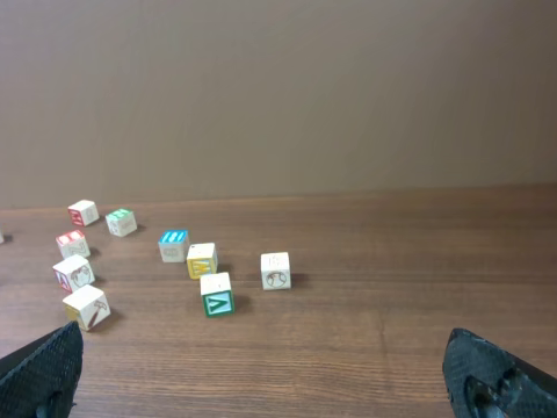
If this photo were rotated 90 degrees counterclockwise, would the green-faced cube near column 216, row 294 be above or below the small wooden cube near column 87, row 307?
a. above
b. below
a
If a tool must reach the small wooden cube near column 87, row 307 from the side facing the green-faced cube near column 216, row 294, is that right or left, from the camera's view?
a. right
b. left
a
